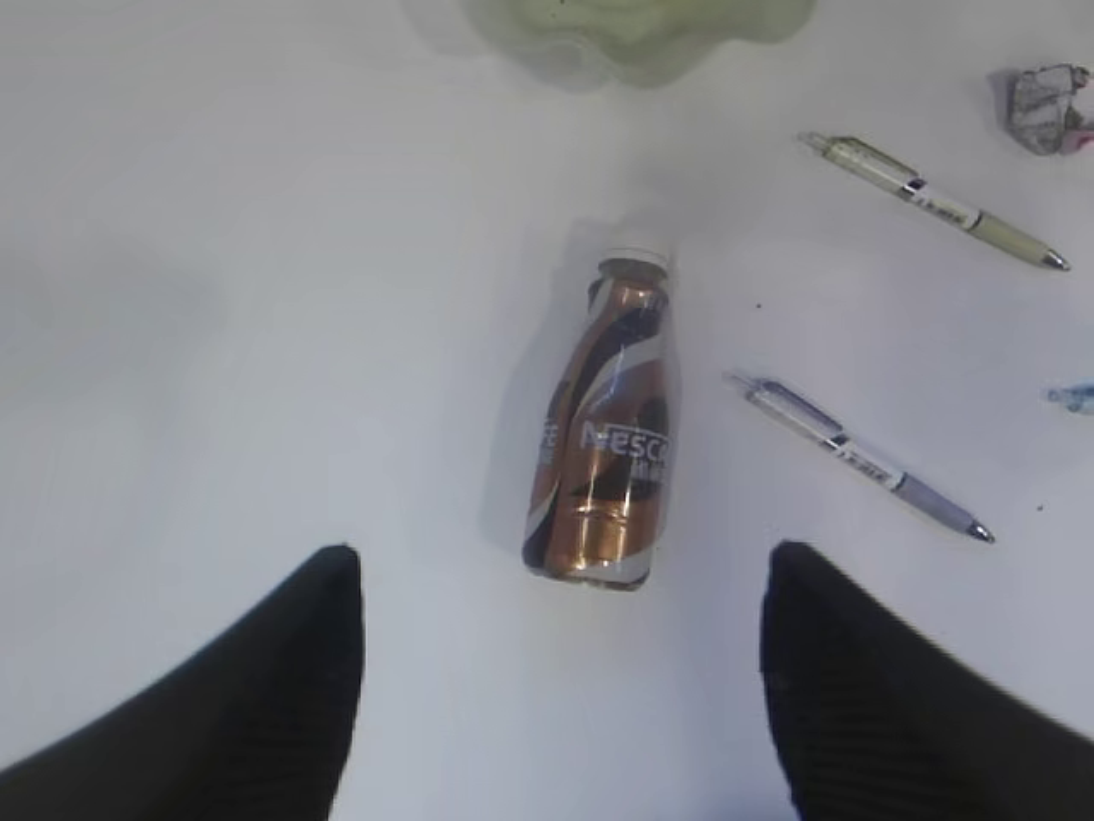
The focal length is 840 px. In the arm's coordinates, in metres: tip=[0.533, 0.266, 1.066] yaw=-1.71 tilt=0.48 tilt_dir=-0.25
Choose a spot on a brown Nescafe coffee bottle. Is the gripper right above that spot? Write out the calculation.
Brown Nescafe coffee bottle: at (602, 474)
Spot straight below the gripper: (524, 516)
Gap right in the picture: about 0.033 m
Gap up in the picture: about 0.019 m
Picture right, in the arm's axes = (cos(yaw), sin(yaw)) = (cos(-1.71), sin(-1.71)) = (-0.139, -0.990)
Picture up, in the arm's axes = (-sin(yaw), cos(yaw)) = (0.990, -0.139)
Move = gap right * picture right + gap up * picture up = 0.033 * (-0.139, -0.990) + 0.019 * (0.990, -0.139) = (0.014, -0.035) m
Goal = tip + move = (0.533, 0.266) + (0.014, -0.035) = (0.547, 0.231) m
Distance to move = sqrt(0.014^2 + (-0.035)^2) = 0.038 m
Lined up (within 0.02 m)? 0.038 >= 0.02, so no
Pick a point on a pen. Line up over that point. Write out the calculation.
Pen: at (770, 394)
Spot straight below the gripper: (524, 516)
Gap right in the picture: about 0.121 m
Gap up in the picture: about 0.058 m
Picture right, in the arm's axes = (cos(yaw), sin(yaw)) = (cos(-1.71), sin(-1.71)) = (-0.139, -0.990)
Picture up, in the arm's axes = (-sin(yaw), cos(yaw)) = (0.990, -0.139)
Move = gap right * picture right + gap up * picture up = 0.121 * (-0.139, -0.990) + 0.058 * (0.990, -0.139) = (0.041, -0.128) m
Goal = tip + move = (0.533, 0.266) + (0.041, -0.128) = (0.574, 0.138) m
Distance to move = sqrt(0.041^2 + (-0.128)^2) = 0.134 m
Lined up to begin with (within 0.02 m)? 0.134 >= 0.02, so no
